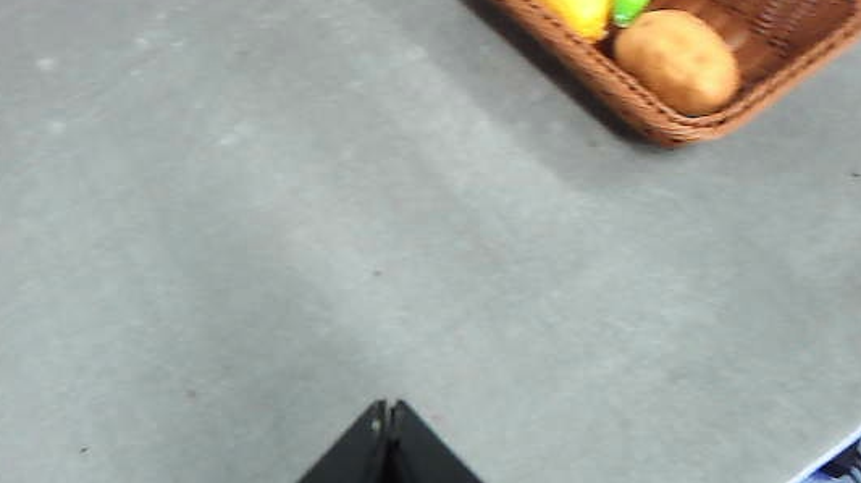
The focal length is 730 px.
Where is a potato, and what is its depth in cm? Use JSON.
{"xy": [669, 49], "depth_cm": 52.0}
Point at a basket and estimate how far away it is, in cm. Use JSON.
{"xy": [784, 10], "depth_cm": 55.9}
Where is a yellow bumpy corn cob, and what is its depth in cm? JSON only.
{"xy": [579, 0], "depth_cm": 55.4}
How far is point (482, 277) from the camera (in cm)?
50.8
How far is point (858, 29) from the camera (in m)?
0.517
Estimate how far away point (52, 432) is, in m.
0.476
